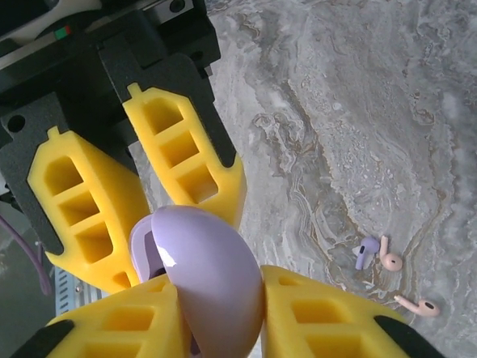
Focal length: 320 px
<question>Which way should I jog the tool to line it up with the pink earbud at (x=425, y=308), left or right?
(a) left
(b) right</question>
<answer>(b)</answer>
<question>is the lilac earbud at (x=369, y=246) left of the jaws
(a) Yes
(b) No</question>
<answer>(b)</answer>
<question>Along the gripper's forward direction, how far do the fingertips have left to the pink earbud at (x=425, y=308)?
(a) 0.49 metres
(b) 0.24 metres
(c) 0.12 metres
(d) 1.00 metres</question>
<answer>(c)</answer>
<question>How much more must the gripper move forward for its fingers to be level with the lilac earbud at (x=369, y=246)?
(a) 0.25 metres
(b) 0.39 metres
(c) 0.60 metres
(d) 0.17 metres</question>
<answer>(d)</answer>
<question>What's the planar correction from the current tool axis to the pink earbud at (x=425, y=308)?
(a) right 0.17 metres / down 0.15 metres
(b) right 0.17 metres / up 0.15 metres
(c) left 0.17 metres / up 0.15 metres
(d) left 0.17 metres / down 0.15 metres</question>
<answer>(a)</answer>
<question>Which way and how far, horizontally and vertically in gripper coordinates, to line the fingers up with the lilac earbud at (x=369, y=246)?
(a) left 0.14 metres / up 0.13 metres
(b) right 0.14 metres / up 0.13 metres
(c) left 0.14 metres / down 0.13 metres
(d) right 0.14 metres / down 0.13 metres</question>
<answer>(d)</answer>
